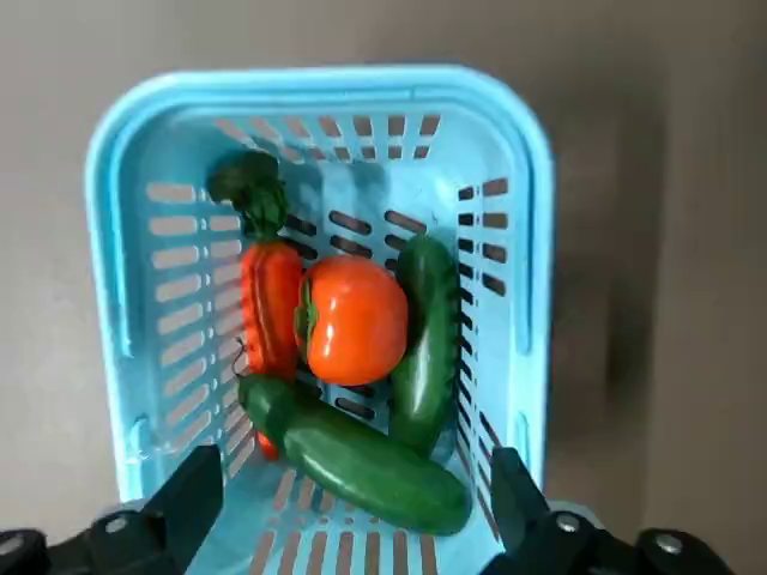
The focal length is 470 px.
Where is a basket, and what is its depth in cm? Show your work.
Pixel: (527, 241)
Edge pixels: (100, 320), (548, 320)
Apparent size = 548 - 100 = 448 px
True size: about 19.7 cm
Distance = focal length * true size / apparent size = 470 * 19.7 / 448 = 20.7 cm
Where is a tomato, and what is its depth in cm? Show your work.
Pixel: (352, 321)
Edge pixels: (351, 256), (351, 385)
Apparent size = 385 - 256 = 129 px
True size: about 8.0 cm
Distance = focal length * true size / apparent size = 470 * 8.0 / 129 = 29.1 cm
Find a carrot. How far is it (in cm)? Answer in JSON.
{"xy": [270, 312], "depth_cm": 31.6}
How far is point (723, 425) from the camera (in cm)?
36.8
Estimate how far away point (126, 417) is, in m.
0.215
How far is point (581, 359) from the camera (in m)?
0.361
